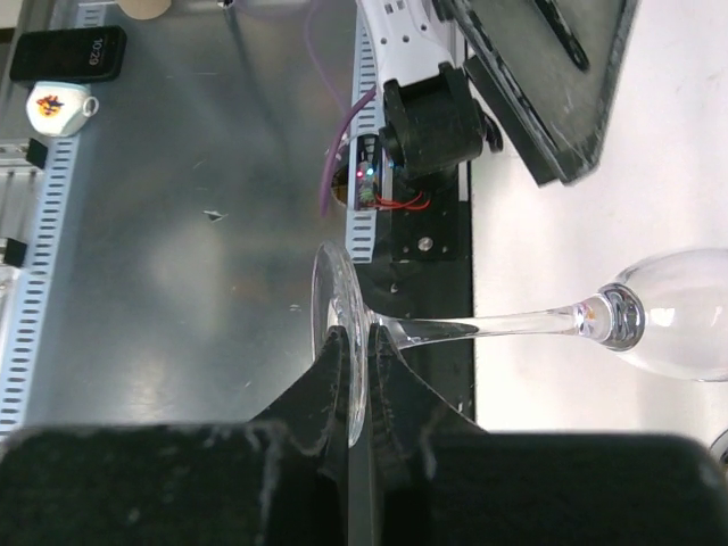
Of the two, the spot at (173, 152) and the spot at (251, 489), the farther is the spot at (173, 152).
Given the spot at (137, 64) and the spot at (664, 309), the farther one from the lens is the spot at (137, 64).
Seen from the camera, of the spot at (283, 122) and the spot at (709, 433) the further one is the spot at (283, 122).
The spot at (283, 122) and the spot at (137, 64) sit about 22 cm from each other.
